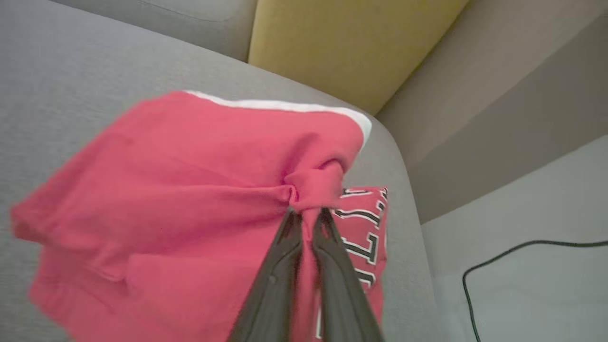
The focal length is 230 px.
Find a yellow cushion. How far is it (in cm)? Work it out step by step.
Pixel: (347, 46)
Opposite edges: (249, 57), (423, 57)
Apparent size = 423 - 249 = 174 px
Real size ≈ 32.4 cm
Depth = focal length · real size / apparent size = 230 · 32.4 / 174 = 42.8 cm
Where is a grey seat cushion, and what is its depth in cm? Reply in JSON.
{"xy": [85, 63], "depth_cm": 24.4}
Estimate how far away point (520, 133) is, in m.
0.35
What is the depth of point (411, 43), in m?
0.39
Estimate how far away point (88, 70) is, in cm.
24.0
